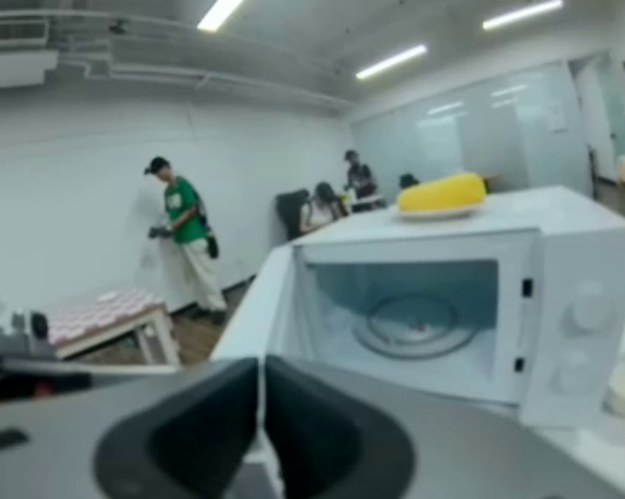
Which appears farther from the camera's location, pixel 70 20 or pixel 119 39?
pixel 119 39

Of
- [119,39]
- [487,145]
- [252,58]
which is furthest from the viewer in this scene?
[487,145]

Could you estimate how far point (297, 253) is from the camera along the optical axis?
43.1 cm

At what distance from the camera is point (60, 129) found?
5.793ft

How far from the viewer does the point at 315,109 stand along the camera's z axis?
501.9 centimetres

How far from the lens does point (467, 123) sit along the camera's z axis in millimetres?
4249

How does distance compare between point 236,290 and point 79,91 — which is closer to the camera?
point 79,91

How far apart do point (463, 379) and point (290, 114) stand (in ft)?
16.145

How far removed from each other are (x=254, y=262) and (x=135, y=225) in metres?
1.749

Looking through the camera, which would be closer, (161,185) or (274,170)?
(161,185)

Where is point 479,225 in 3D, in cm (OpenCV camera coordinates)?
(20.1, -2.5, 29.8)

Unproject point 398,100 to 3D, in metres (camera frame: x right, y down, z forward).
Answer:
(1.862, -2.989, 4.882)

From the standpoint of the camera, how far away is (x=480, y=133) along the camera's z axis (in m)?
4.156

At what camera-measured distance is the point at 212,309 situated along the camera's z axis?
8.217ft

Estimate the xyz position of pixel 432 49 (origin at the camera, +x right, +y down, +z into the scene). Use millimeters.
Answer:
(2455, -3714, 4136)

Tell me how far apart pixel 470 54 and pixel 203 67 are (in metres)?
4.586

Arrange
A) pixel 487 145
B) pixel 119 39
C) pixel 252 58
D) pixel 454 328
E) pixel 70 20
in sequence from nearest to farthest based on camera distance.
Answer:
pixel 454 328, pixel 70 20, pixel 119 39, pixel 252 58, pixel 487 145

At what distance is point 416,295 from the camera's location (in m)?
0.595

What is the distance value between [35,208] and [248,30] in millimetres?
3767

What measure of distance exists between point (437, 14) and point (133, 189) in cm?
546.6

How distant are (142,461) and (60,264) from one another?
3034 millimetres

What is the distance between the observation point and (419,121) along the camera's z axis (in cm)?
476.0

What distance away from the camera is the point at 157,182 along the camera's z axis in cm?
265.7
